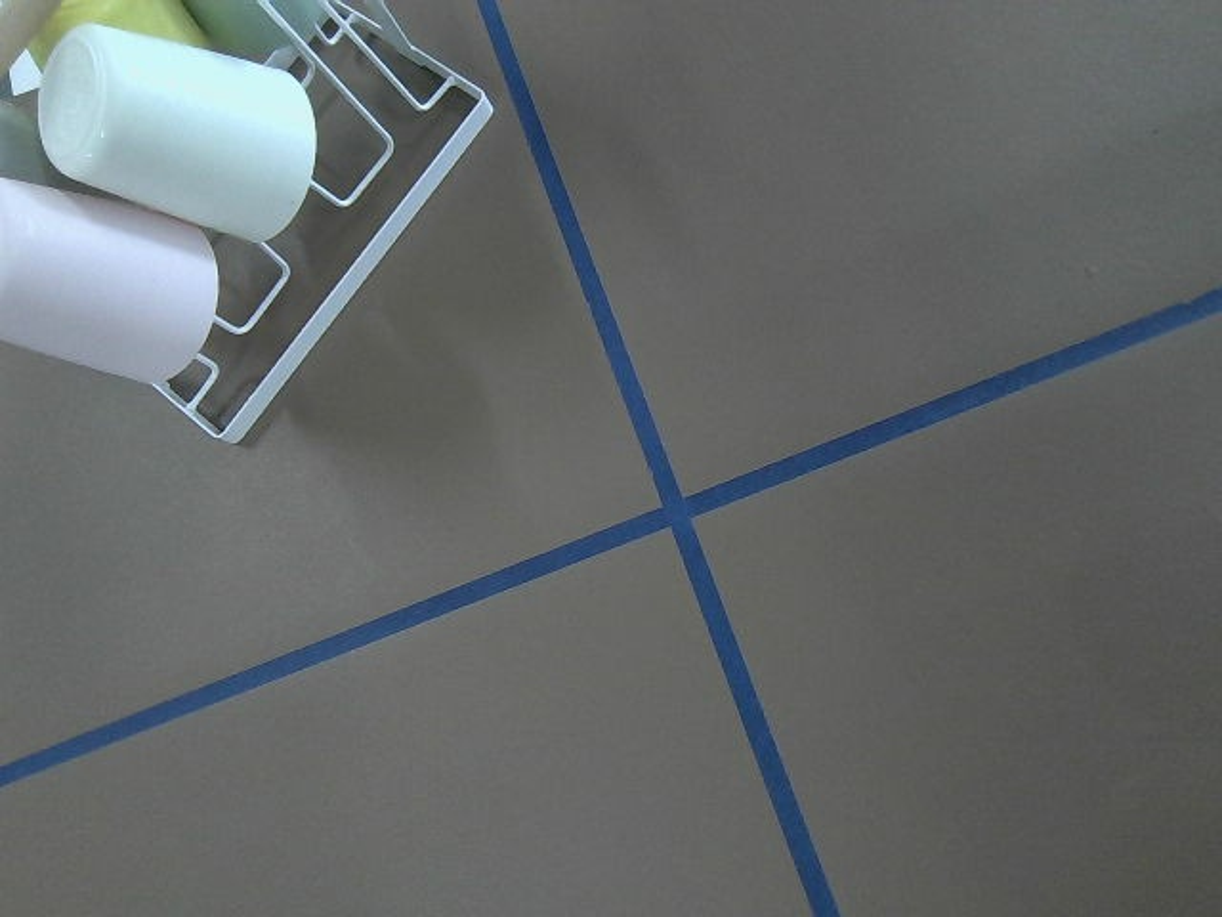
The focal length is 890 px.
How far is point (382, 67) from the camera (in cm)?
45.0
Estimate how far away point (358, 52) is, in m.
0.488
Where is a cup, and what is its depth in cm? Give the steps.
Pixel: (197, 134)
Edge pixels: (154, 207), (199, 51)
Size in pixels = sqrt((199 - 154)**2 + (207 - 51)**2) = 162 px
Physical size ~ 6.4 cm
Distance = focal length * physical size / size in pixels = 890 * 6.4 / 162 = 35.2 cm
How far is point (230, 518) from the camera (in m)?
0.456
